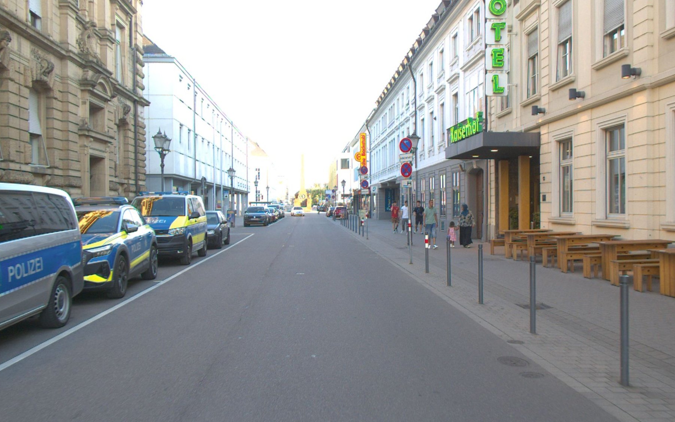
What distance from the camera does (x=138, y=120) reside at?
3471 cm

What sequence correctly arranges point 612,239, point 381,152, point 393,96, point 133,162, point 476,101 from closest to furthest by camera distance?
point 612,239
point 476,101
point 133,162
point 393,96
point 381,152

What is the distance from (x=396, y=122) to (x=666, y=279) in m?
42.9

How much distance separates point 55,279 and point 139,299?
258 cm

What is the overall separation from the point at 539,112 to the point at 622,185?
5.37 m

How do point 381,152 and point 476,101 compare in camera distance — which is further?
point 381,152

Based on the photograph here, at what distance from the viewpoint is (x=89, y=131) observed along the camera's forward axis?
84.1 ft

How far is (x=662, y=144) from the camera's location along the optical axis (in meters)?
13.1

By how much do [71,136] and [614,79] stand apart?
20.0 meters

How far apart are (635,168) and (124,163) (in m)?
26.9

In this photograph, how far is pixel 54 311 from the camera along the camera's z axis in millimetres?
7897

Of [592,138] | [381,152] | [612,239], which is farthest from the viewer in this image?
[381,152]

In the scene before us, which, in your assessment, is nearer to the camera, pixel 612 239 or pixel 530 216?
pixel 612 239

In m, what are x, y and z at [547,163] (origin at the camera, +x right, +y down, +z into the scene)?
(6.66, -1.44, 19.05)

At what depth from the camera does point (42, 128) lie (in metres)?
23.3

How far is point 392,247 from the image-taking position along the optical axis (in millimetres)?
23208

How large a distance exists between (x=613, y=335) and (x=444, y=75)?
2784 cm

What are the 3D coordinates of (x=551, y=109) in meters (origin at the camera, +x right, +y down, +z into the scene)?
(6.70, -3.01, 18.72)

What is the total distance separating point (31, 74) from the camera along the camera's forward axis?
21351mm

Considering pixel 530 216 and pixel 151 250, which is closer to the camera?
pixel 151 250

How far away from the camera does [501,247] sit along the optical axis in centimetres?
2169

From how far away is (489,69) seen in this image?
22018 mm

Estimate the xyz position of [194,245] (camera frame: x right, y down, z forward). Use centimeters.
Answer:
(-413, 94, 1742)
